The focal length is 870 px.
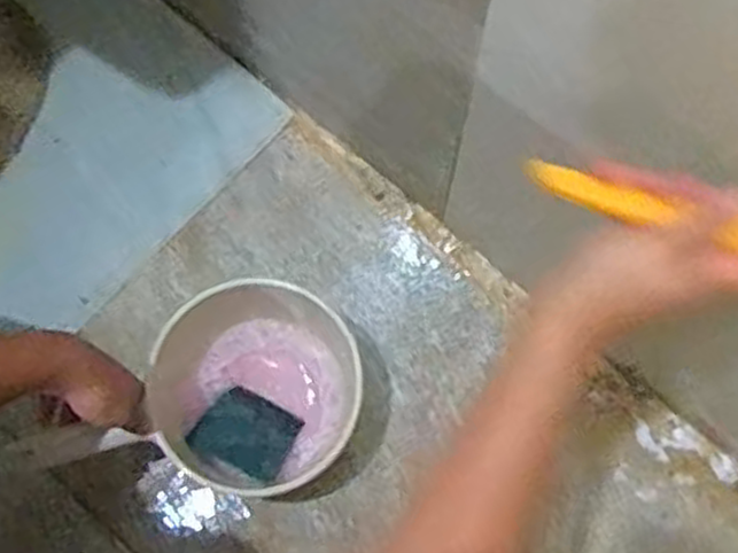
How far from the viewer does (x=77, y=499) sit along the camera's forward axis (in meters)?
0.771

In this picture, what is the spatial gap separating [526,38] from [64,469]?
1.785 ft

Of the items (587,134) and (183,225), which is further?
(183,225)

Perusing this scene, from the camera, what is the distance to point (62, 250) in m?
0.828

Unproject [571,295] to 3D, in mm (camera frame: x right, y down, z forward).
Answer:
(96, 9, 414)

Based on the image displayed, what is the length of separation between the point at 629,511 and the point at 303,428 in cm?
29.9

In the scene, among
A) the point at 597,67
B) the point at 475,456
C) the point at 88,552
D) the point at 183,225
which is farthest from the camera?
the point at 183,225

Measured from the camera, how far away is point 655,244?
408 millimetres

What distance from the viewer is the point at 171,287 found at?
0.824m

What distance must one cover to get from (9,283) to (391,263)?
0.358 meters

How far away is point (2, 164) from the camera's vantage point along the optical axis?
0.848m

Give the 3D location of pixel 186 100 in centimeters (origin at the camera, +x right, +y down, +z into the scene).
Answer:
(-18.4, -17.7, 87.8)

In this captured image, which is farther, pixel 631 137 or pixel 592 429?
pixel 592 429

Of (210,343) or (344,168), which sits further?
(344,168)

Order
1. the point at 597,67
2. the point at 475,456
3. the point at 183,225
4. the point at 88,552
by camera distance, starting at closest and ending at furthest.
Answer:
the point at 475,456
the point at 597,67
the point at 88,552
the point at 183,225

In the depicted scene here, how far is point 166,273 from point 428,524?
0.490 meters

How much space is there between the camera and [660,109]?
1.512 ft

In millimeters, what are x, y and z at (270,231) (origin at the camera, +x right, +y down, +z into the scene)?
(-96, -44, 848)

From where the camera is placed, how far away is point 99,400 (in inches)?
24.67

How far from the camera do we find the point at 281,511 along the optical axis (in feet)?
2.565

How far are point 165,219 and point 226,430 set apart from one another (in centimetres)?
21.6

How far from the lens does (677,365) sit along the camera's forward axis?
2.580 feet

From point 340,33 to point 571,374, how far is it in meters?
0.386
